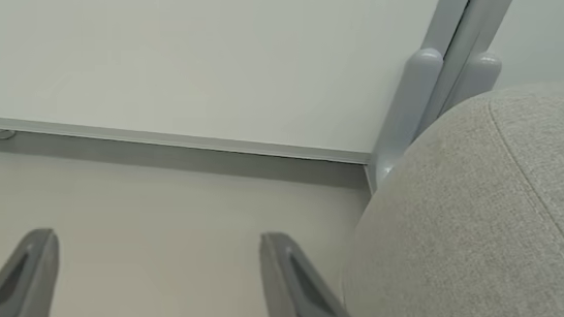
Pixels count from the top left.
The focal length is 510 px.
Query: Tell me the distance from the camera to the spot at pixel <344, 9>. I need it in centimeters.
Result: 64.4
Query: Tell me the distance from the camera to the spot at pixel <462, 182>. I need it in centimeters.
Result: 37.3
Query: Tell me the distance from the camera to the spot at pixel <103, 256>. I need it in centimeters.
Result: 62.4
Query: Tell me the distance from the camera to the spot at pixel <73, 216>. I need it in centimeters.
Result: 66.9
